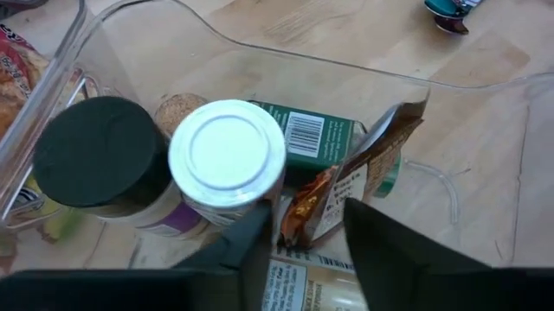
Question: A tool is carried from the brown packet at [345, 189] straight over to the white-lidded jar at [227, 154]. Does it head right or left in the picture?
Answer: Left

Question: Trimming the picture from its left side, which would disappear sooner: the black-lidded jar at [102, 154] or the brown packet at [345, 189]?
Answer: The black-lidded jar

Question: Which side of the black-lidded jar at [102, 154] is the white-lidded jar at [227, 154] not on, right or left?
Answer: Left

